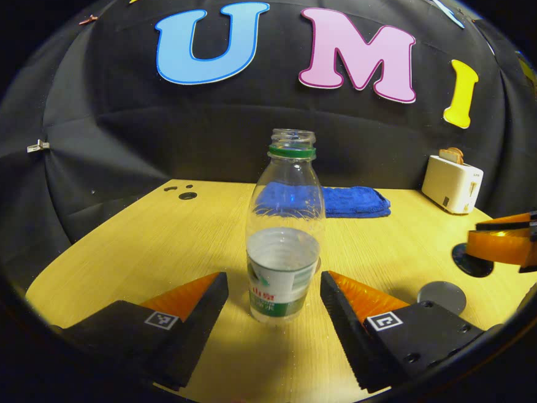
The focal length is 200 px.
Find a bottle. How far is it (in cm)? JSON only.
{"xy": [285, 221], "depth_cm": 13.0}
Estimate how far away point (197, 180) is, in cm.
62.3
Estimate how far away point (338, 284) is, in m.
0.122
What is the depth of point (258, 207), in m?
0.137
